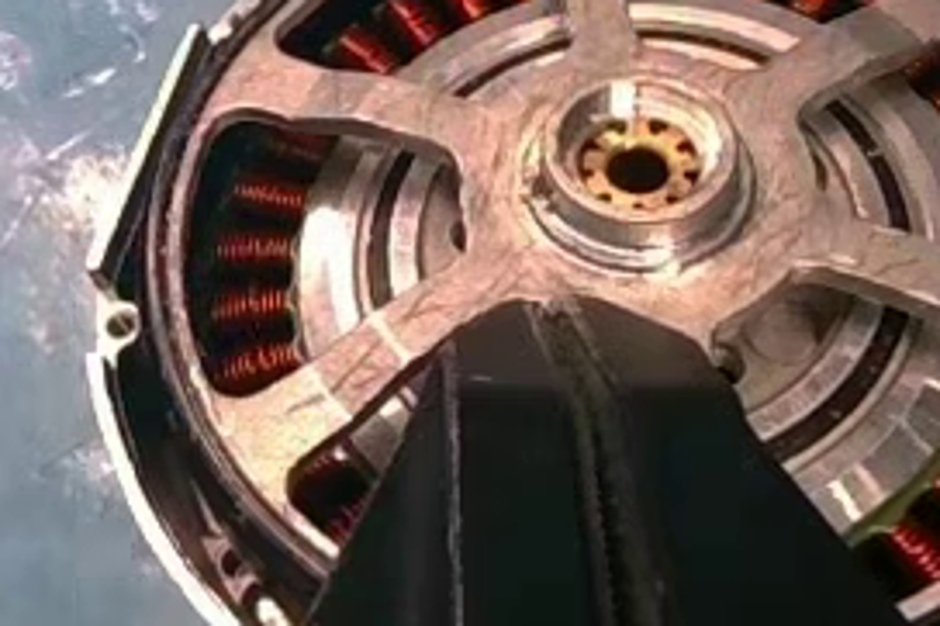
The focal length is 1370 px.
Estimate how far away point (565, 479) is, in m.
0.075
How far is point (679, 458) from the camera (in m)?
0.076
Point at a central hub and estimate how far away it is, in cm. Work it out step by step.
Location: (634, 164)
Edges: (533, 172), (744, 172)
Apparent size = 744 - 533 = 211 px
Physical size ≈ 1.7 cm
Distance = focal length * physical size / apparent size = 1370 * 1.7 / 211 = 11.0 cm
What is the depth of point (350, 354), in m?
0.111
